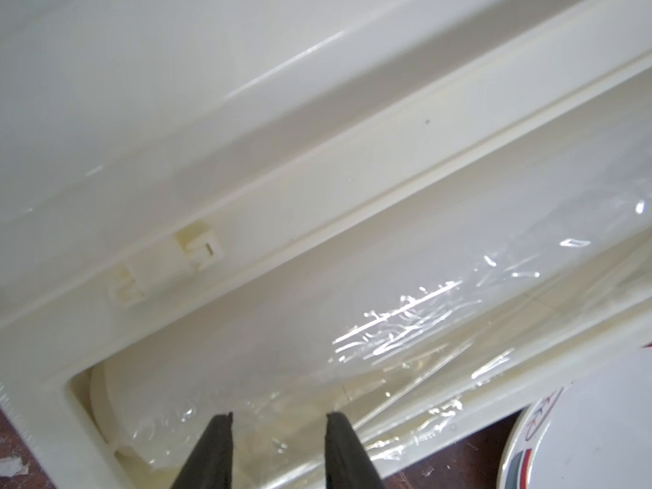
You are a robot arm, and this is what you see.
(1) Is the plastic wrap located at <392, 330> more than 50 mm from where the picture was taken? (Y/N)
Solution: Y.
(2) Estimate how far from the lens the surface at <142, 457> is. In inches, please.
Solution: Its depth is about 3.6 in.
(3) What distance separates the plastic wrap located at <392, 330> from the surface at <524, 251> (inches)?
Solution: About 1.7 in.
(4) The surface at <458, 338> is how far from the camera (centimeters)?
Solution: Approximately 10.4 cm.
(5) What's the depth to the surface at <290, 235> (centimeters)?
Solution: 8.3 cm or so.
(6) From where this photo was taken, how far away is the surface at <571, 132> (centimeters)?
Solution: The camera is 9.6 cm from the surface at <571, 132>.
